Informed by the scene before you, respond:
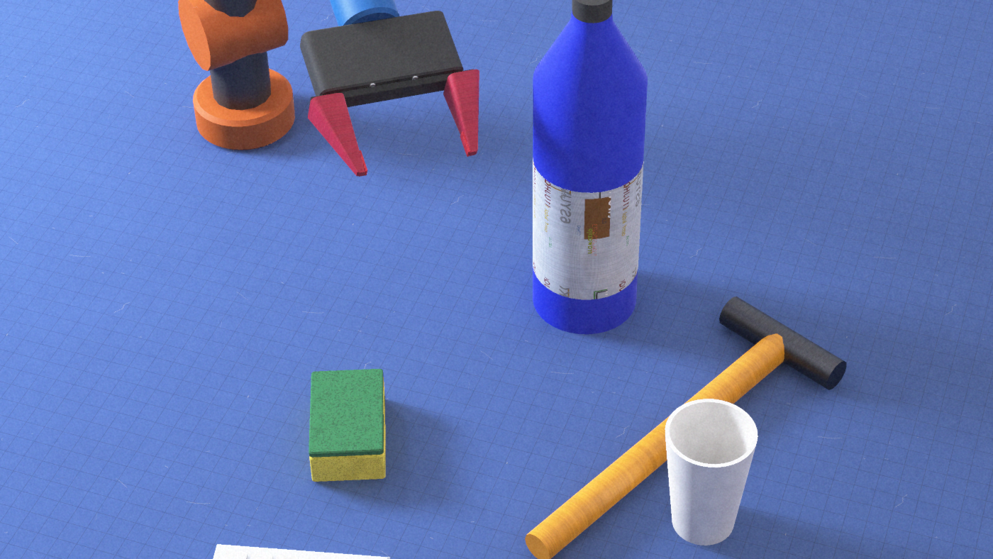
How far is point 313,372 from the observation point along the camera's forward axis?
1.535 meters

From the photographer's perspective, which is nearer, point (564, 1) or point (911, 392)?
point (911, 392)

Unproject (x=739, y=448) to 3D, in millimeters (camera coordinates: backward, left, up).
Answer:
(-1427, -179, -125)

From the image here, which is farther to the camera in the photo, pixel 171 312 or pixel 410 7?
pixel 410 7

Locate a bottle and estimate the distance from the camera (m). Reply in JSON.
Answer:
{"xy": [587, 174], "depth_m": 1.494}

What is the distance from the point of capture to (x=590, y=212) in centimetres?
152.0

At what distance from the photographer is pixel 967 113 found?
1.822m

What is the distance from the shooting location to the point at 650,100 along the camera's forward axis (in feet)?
6.043

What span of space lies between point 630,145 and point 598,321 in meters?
0.180

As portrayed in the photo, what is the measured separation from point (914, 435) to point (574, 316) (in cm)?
29.1

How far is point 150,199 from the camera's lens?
174.5 centimetres

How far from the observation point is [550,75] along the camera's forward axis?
1463 millimetres

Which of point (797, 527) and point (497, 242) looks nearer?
point (797, 527)

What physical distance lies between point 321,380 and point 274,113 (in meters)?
0.349

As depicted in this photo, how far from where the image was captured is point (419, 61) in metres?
1.481

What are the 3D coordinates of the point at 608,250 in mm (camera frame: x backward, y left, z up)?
(-1552, -90, 24)

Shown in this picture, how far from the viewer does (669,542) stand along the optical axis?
1.450m

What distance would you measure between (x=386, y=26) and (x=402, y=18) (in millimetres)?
16

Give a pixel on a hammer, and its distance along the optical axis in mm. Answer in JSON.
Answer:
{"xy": [652, 447], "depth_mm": 1486}
